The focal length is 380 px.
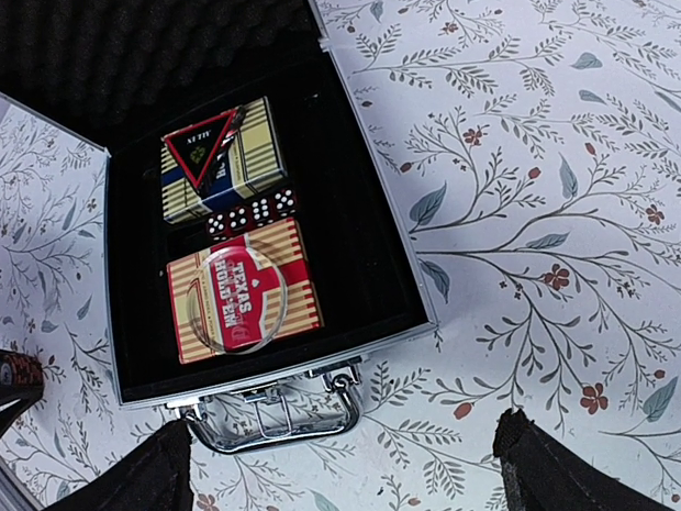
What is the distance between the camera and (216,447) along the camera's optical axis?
0.20 m

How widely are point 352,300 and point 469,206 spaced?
3.61 inches

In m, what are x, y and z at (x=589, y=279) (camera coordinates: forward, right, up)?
(0.190, 0.148, -0.015)

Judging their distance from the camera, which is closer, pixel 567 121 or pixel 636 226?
pixel 636 226

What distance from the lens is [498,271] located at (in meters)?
0.20

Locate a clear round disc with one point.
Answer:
[242,298]

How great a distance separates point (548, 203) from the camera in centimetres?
20.8

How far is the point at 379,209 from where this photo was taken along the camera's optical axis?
0.20 metres

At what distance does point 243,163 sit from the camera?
230 mm

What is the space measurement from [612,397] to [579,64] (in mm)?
243

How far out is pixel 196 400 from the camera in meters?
0.19

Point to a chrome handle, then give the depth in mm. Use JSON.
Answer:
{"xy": [278, 413], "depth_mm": 211}

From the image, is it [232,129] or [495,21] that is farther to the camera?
[495,21]

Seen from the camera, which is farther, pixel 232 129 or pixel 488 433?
pixel 232 129

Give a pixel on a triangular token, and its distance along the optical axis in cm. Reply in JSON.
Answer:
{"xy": [207, 145], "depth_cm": 22.9}

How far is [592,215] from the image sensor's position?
0.20 m

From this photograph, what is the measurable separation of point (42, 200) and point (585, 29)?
0.58 metres

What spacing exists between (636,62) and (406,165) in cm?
23.2

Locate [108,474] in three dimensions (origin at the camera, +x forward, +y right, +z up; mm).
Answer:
(61, -50, -47)

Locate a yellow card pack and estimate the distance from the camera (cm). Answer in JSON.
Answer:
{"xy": [223, 160], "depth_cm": 23.5}

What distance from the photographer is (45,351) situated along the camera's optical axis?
0.27 metres
